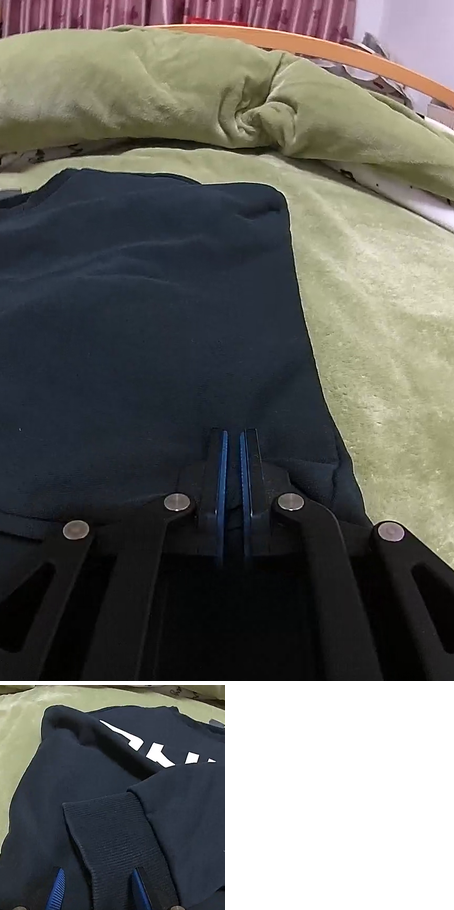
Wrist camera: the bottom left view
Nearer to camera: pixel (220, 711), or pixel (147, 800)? Pixel (147, 800) is closer.
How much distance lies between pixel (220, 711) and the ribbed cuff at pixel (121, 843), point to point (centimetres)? approx 43.2 cm
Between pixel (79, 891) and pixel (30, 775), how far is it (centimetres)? Around 10.3 cm, point to point.
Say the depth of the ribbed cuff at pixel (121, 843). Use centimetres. Close to 12.3 cm.
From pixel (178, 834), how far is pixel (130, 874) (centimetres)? ~4.2 cm
